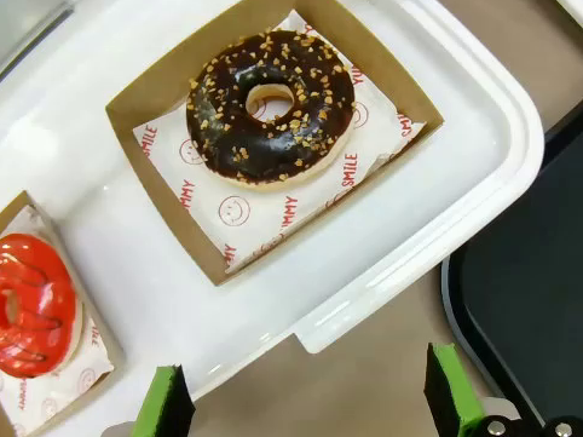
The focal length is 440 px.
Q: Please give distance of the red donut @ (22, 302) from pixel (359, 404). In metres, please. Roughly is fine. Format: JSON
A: {"value_m": 0.20}
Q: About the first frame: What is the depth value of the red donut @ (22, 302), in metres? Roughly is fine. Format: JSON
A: {"value_m": 0.22}
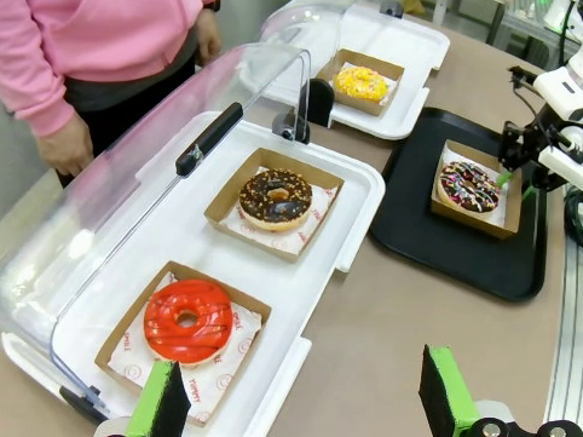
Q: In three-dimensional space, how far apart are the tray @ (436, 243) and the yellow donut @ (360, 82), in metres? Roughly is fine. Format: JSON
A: {"value_m": 0.32}
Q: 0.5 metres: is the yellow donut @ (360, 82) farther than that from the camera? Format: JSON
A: {"value": true}
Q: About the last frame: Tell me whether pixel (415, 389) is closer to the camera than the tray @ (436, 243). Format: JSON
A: {"value": true}
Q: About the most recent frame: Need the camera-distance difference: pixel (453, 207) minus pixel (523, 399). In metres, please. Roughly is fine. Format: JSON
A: {"value_m": 0.14}
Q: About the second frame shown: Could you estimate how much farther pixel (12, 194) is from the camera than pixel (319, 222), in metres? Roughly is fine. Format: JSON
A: {"value_m": 1.09}
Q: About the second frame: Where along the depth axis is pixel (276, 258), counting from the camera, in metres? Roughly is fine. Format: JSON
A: {"value_m": 0.52}
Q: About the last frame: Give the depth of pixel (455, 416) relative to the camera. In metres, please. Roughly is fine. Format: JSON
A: {"value_m": 0.10}
